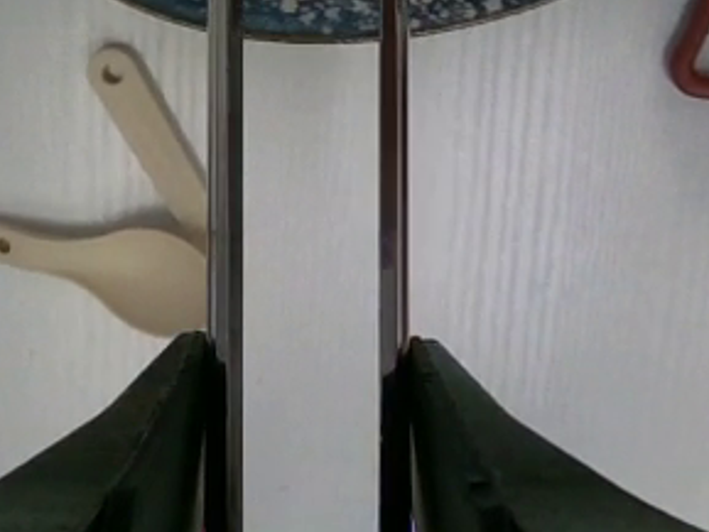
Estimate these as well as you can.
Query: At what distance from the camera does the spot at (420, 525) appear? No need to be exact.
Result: Approx. 14 cm
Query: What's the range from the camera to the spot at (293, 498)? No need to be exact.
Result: Approx. 32 cm
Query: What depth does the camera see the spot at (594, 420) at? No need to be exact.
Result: Approx. 31 cm
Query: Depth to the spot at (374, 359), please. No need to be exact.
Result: Approx. 30 cm
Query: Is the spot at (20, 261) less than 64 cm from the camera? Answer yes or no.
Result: Yes
